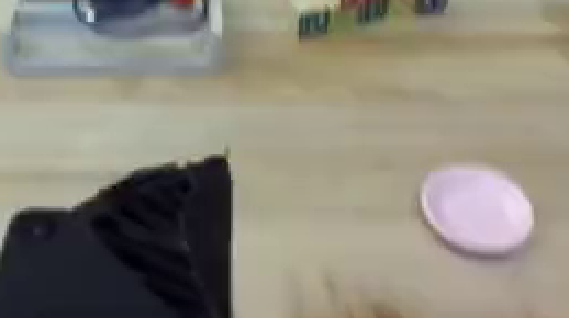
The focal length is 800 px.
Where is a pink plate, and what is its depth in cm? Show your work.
Position in the image: (480, 209)
Opposite edges: (422, 210), (532, 210)
Apparent span = 532 - 422 = 110 px
Physical span ≈ 7.9 cm
Distance from the camera = focal length * physical span / apparent span = 800 * 7.9 / 110 = 57.5 cm
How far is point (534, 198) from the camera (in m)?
0.59
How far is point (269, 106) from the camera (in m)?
0.65
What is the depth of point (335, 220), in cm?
57.0
